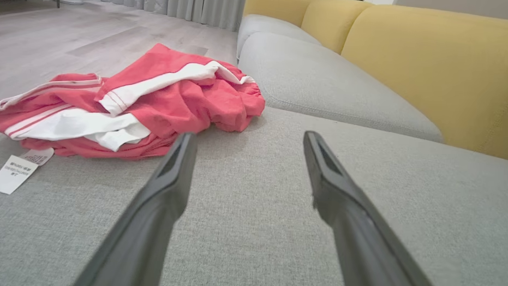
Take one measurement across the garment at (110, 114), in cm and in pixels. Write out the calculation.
Physical span ≈ 30.3 cm
Edge pixels: (21, 141), (243, 74)
Span in the image = √((243 - 21)² + (141 - 74)²) = 232 px
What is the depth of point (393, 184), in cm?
33.1
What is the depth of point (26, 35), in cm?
164.2
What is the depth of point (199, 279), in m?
0.185
